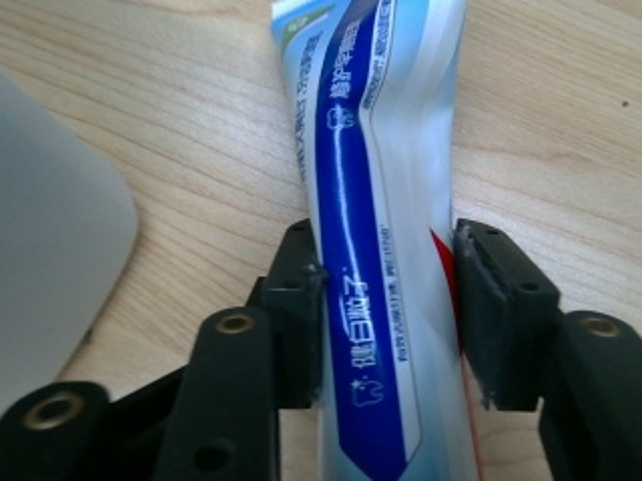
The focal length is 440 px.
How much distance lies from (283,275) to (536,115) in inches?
3.69

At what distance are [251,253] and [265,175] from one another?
0.87 inches

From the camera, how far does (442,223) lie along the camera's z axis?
0.288 ft

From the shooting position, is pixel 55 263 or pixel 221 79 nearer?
pixel 55 263

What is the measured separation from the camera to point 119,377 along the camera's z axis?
112mm

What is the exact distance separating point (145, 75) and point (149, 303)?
6.6 cm

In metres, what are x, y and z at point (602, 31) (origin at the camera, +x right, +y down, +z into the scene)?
(0.088, -0.066, 0.129)

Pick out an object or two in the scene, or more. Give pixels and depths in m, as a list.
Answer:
- grey bin (11, 249): 0.073 m

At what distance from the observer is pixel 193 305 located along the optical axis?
115 millimetres

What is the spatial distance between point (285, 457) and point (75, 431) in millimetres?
52

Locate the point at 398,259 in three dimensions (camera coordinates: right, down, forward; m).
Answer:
(0.015, 0.004, 0.080)

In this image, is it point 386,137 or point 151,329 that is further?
point 151,329

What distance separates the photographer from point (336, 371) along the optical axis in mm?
79

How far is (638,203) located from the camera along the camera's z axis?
11.7 cm

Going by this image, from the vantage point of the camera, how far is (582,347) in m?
0.063

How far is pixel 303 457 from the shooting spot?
9.5 centimetres

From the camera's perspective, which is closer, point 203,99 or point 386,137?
point 386,137

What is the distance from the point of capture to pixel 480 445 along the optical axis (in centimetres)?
10.5
